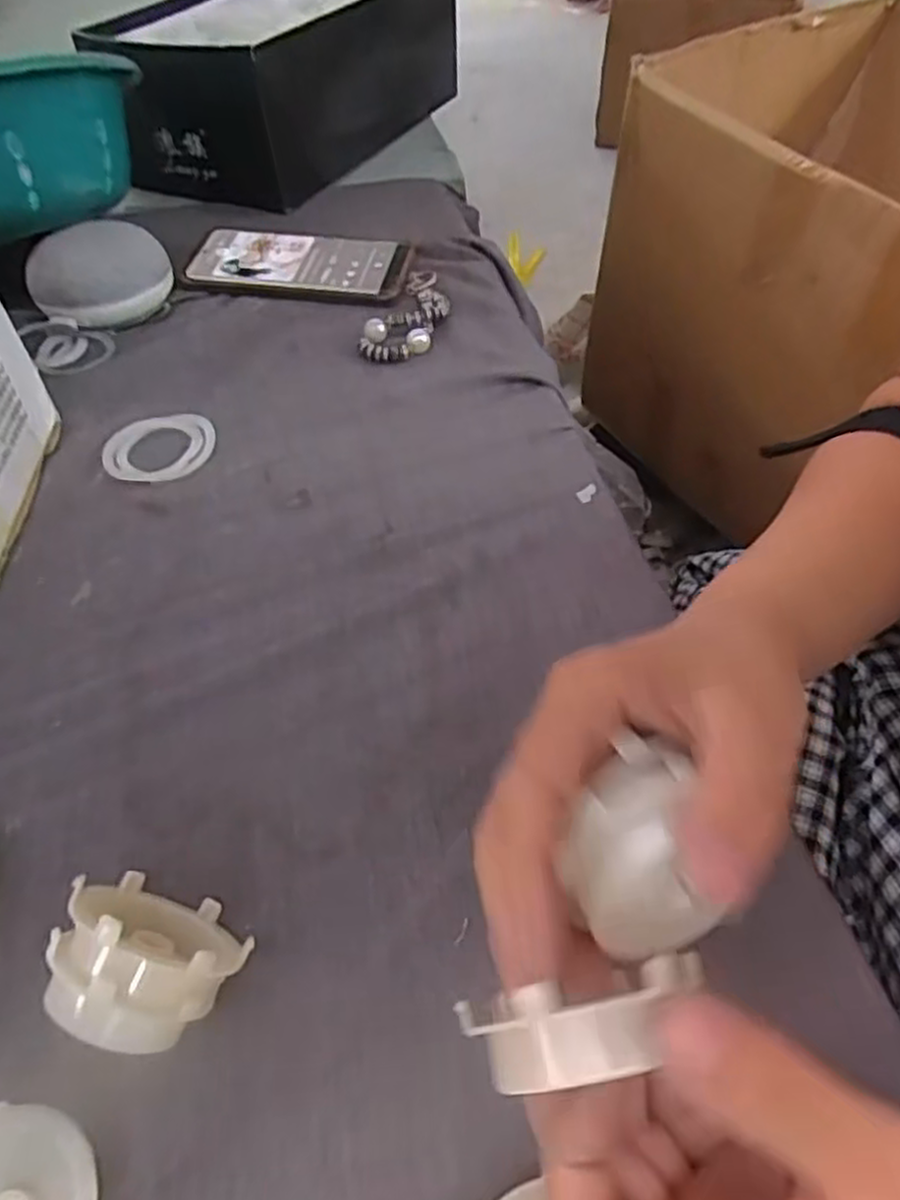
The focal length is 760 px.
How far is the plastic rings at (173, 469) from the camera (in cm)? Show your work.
Edge pixels: (100, 458), (216, 442)
Actual size across the view ~ 7.1 cm
Size in the image = sqrt((216 - 100)**2 + (458 - 442)**2) = 117 px
Depth = focal length * actual size / size in the image = 760 * 7.1 / 117 = 46.1 cm
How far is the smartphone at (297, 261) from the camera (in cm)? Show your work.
Edge pixels: (190, 258), (407, 274)
Actual size across the view ~ 16.8 cm
Size in the image = sqrt((407 - 190)**2 + (274 - 258)**2) = 218 px
Depth = focal length * actual size / size in the image = 760 * 16.8 / 218 = 58.6 cm
